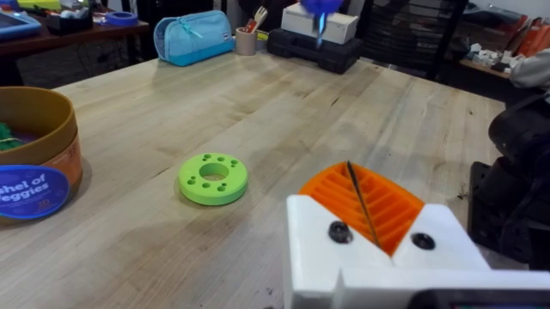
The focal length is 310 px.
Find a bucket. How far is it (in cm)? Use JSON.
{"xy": [40, 166], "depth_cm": 30.7}
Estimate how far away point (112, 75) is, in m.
0.65
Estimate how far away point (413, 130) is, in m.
0.61
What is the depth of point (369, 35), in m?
1.58
